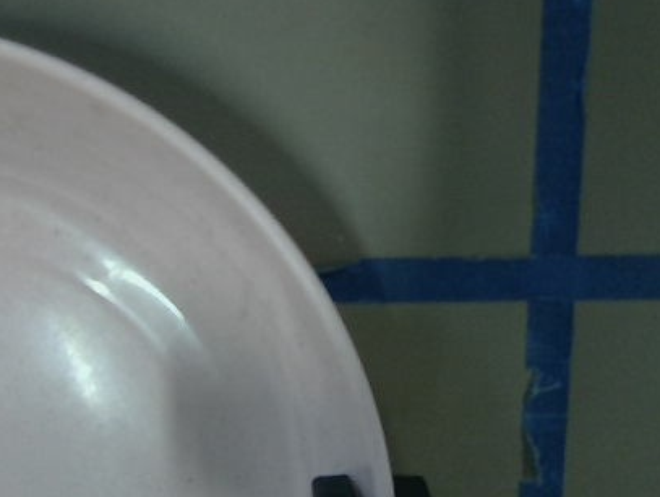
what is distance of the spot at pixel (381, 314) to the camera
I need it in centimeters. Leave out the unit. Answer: 16.3
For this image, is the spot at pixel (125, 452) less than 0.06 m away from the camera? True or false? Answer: False
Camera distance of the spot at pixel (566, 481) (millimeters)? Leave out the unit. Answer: 171
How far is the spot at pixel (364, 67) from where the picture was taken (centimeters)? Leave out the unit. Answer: 15.5
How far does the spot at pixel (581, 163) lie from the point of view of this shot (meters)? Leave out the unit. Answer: 0.160
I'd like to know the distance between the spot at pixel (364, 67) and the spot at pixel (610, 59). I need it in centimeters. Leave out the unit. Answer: 5.1
